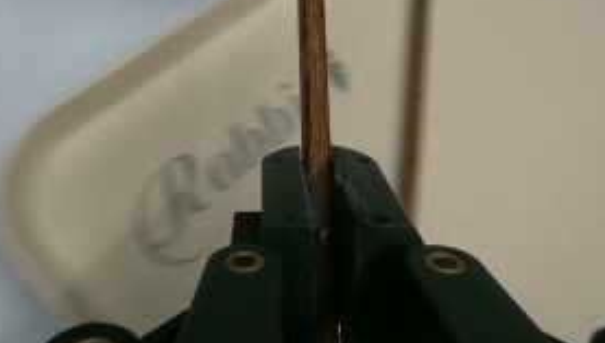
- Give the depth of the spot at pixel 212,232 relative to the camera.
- Looks like 15.2 centimetres.
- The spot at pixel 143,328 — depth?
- Estimated at 13.7 centimetres.
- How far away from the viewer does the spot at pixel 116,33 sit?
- The depth is 17.9 centimetres.
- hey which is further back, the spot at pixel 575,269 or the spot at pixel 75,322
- I'd go with the spot at pixel 575,269.
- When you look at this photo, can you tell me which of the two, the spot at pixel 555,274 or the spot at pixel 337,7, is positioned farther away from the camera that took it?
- Probably the spot at pixel 337,7.
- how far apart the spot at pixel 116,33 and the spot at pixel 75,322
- It comes to 10.9 centimetres.
